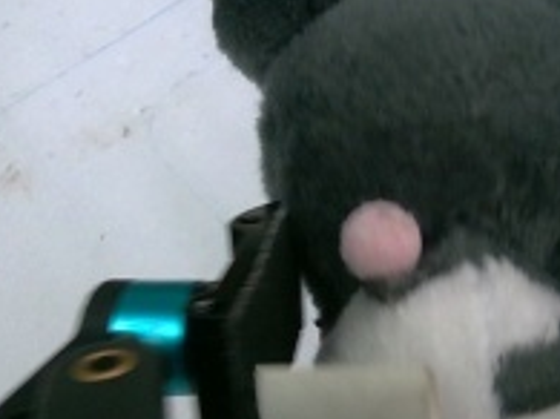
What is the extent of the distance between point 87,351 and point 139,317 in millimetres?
11

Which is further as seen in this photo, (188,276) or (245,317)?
(188,276)

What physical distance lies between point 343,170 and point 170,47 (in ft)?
0.876

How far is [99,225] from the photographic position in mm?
281

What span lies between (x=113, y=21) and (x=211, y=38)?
61mm

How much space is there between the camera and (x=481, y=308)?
3.06 inches

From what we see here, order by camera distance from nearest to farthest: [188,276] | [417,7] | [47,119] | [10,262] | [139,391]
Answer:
[139,391]
[417,7]
[188,276]
[10,262]
[47,119]

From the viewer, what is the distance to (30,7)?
1.249 ft

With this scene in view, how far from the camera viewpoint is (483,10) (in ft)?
0.284

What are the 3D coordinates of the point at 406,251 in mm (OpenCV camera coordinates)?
(17, 6, 82)

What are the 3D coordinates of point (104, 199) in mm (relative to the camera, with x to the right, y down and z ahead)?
(-74, -4, 288)

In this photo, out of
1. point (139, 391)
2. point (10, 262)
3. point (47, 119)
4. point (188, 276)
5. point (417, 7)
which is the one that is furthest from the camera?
point (47, 119)

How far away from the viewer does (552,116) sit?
0.080m

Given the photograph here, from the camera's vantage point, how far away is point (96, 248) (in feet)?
0.901

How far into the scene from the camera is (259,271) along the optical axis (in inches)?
3.37

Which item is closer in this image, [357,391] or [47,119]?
[357,391]

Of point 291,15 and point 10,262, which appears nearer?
point 291,15

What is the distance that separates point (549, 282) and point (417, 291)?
19mm

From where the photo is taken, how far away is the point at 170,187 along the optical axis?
11.17 inches

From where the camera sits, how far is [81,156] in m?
0.306

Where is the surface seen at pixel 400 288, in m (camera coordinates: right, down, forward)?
(0.016, 0.011, 0.083)

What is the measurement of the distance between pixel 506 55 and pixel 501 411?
0.156 ft

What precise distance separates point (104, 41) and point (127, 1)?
0.031 metres
